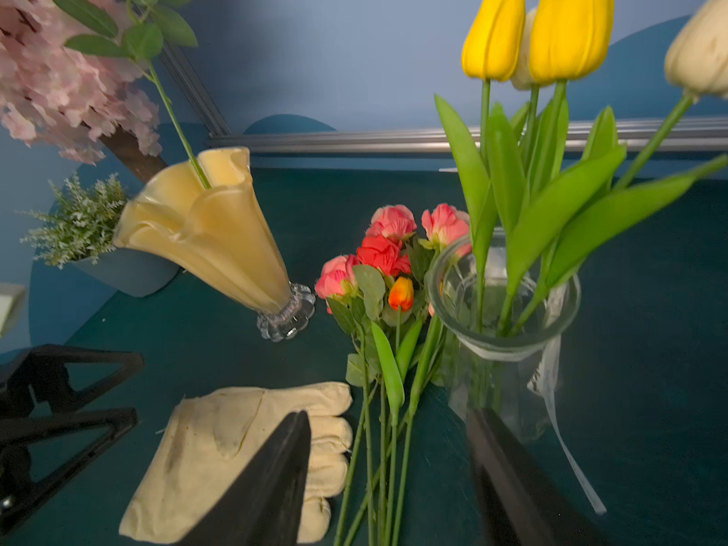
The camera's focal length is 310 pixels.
Before approaching the yellow tulip at (489, 53), the arm must first move 6 centimetres right and 11 centimetres up.
Along where the gripper points, the separation between its tips and the yellow tulip at (489, 53) is 14 centimetres.
